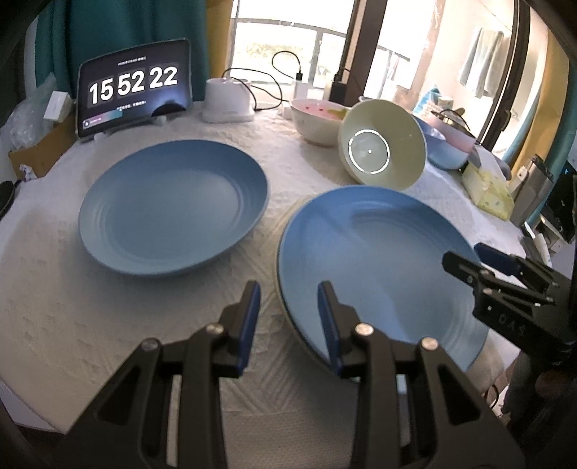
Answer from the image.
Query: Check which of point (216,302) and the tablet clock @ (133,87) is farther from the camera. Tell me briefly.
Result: The tablet clock @ (133,87), I'd say.
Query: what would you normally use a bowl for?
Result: holding or serving food
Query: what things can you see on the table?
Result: bowls, a screen showing the time, cables, a cardboard box
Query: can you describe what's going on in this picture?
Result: a black gripper is reaching over a pale table with two big blue bowls, some smaller bowls and a digital time display near a window.
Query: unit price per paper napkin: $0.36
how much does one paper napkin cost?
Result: one paper napkin costs $0.36.
